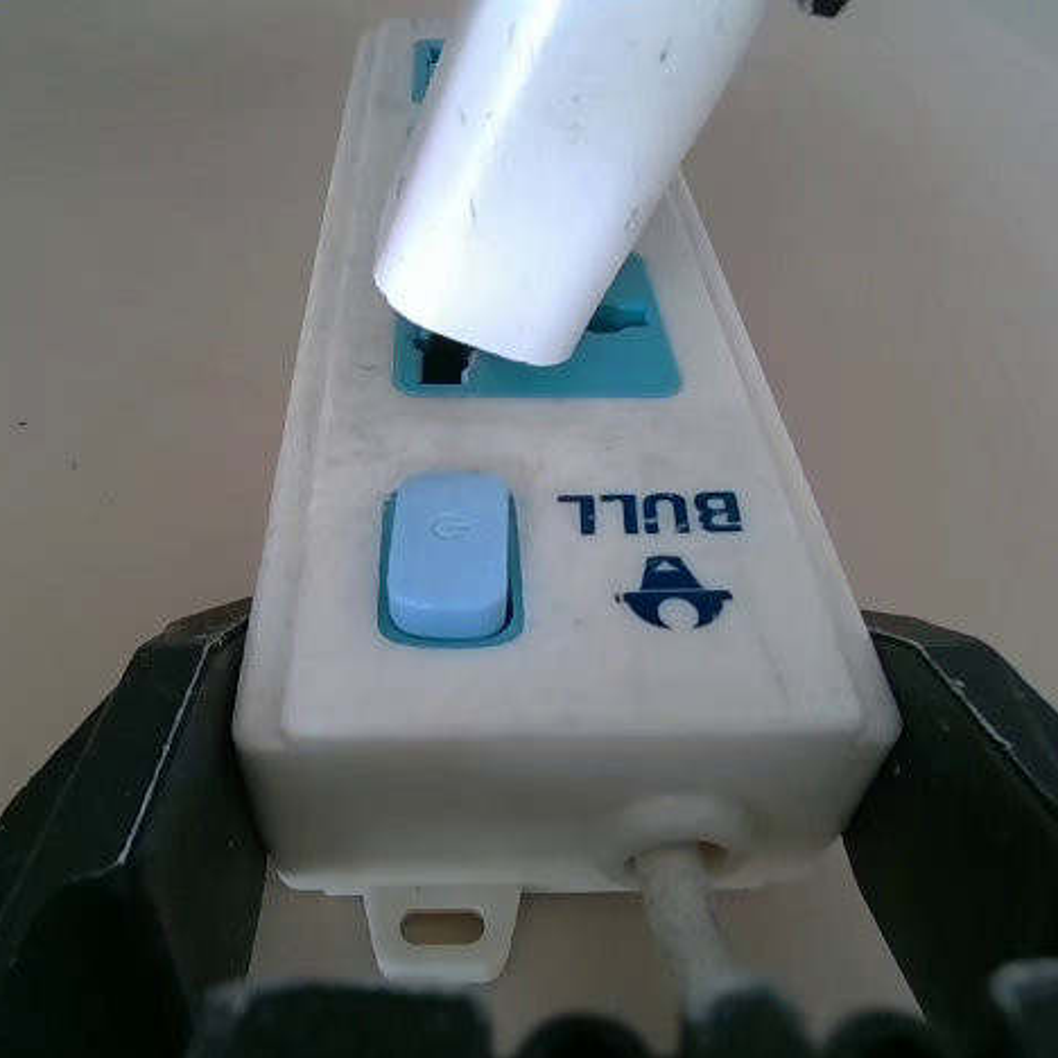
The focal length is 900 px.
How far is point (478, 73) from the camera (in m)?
0.075
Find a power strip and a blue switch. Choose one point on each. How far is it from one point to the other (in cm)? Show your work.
Power strip: at (668, 679), depth ≈ 7.3 cm
Blue switch: at (446, 577), depth ≈ 7.5 cm
Offset in the image plane ≈ 2.0 cm
Depth offset = 7.5 - 7.3 = 0.2 cm
Total distance = √(offset in the image plane² + depth offset²) = √(2.0² + 0.2²) = 2.0 cm
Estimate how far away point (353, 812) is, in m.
0.075
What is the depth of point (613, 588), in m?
0.079
